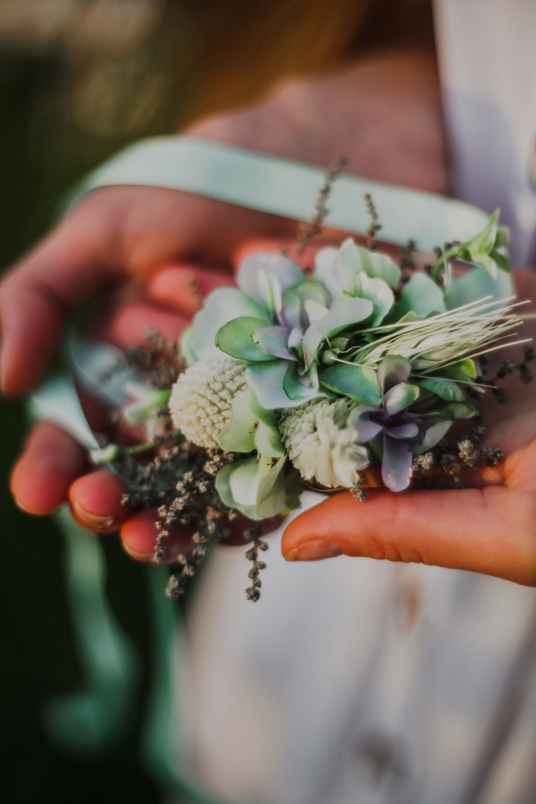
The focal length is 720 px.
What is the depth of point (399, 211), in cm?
26.1
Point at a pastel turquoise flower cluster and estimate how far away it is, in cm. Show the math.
Pixel: (336, 367)
Edges: (186, 436), (509, 285)
Size in pixels = √((509 - 186)² + (436 - 285)²) = 357 px
Physical size ≈ 9.3 cm
Depth = focal length · physical size / size in pixels = 720 · 9.3 / 357 = 18.8 cm
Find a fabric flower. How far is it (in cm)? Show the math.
Pixel: (396, 424)
Edges: (393, 355), (399, 490)
Size in pixels = √((399 - 393)² + (490 - 355)²) = 135 px
Physical size ≈ 3.4 cm
Depth = focal length · physical size / size in pixels = 720 · 3.4 / 135 = 18.1 cm
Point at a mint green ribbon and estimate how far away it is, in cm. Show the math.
Pixel: (284, 188)
Edges: (104, 162), (484, 223)
Size in pixels = √((484 - 104)² + (223 - 162)²) = 385 px
Physical size ≈ 14.6 cm
Depth = focal length · physical size / size in pixels = 720 · 14.6 / 385 = 27.3 cm
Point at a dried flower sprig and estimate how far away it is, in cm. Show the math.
Pixel: (320, 207)
Edges: (299, 253), (342, 156)
Size in pixels = √((342 - 299)² + (253 - 156)²) = 106 px
Physical size ≈ 3.4 cm
Depth = focal length · physical size / size in pixels = 720 · 3.4 / 106 = 23.1 cm
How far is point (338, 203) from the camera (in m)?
0.264
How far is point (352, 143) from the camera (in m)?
0.329
